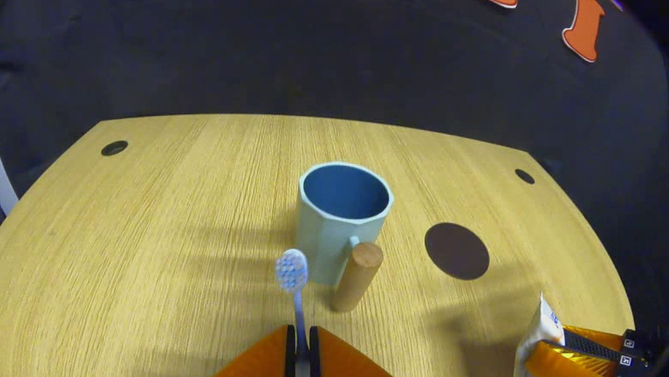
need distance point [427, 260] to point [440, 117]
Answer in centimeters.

40.8cm.

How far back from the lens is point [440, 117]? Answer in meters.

0.574m.

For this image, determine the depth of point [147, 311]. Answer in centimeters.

19.5cm.

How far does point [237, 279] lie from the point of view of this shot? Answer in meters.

0.250m.

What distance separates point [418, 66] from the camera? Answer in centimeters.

47.5cm.

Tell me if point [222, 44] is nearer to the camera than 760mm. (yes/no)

Yes.

